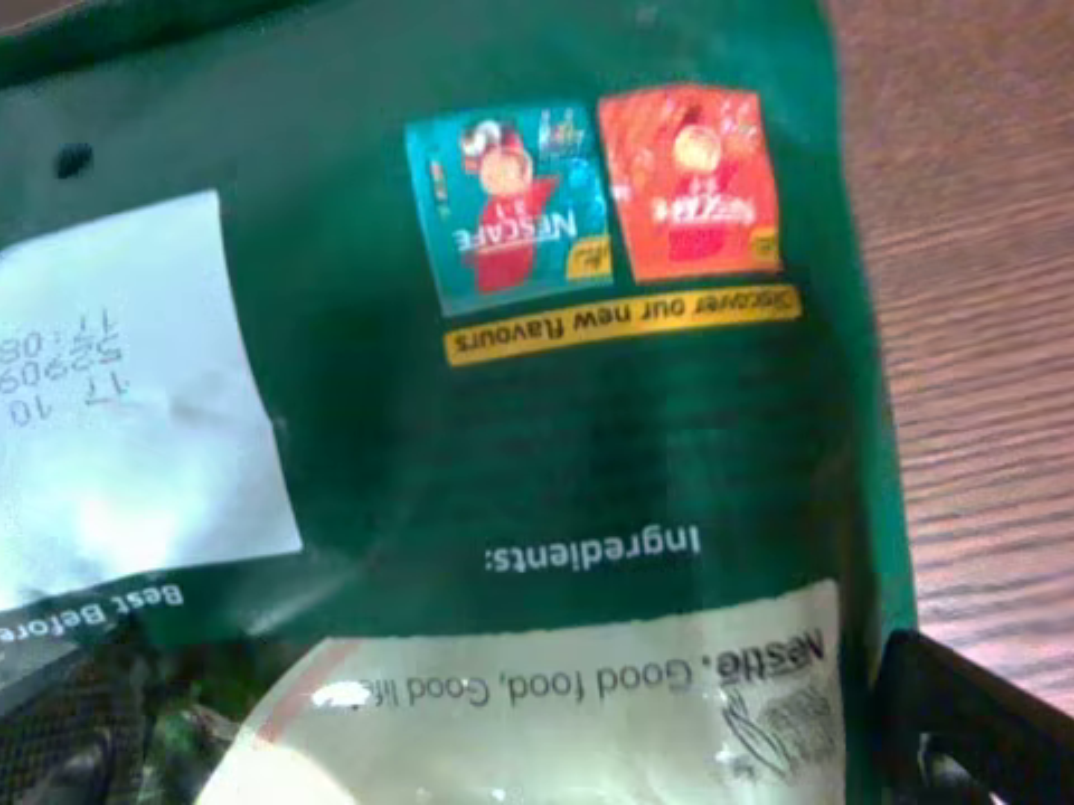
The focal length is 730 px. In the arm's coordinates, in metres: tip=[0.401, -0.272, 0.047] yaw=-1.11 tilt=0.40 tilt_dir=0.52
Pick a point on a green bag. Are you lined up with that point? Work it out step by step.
Green bag: at (482, 488)
Spot straight below the gripper: (515, 667)
Offset right in the picture ≈ -0.003 m
Offset up in the picture ≈ 0.025 m
Picture right, in the arm's axes = (cos(yaw), sin(yaw)) = (cos(-1.11), sin(-1.11)) = (0.445, -0.896)
Picture up, in the arm's axes = (-sin(yaw), cos(yaw)) = (0.896, 0.445)
Move = offset right * picture right + offset up * picture up = -0.003 * (0.445, -0.896) + 0.025 * (0.896, 0.445) = (0.021, 0.014) m
New position = tip + move = (0.401, -0.272) + (0.021, 0.014) = (0.422, -0.258) m
Distance to move = sqrt(0.021^2 + 0.014^2) = 0.025 m
Lined up (within 0.02 m)? 0.025 >= 0.02, so no
